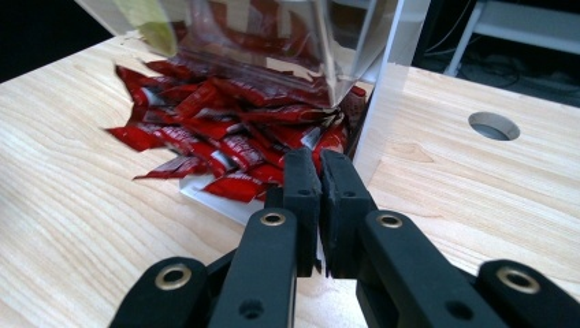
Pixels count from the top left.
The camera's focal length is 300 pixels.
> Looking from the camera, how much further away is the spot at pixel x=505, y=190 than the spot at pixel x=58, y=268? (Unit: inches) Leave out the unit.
1.9
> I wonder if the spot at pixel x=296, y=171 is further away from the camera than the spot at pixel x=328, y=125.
No
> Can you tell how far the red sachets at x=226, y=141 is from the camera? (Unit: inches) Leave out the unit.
5.7
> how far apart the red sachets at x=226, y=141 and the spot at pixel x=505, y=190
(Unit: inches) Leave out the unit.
9.7
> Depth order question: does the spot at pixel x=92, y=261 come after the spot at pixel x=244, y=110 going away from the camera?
Yes
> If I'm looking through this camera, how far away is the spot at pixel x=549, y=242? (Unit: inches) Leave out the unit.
8.6
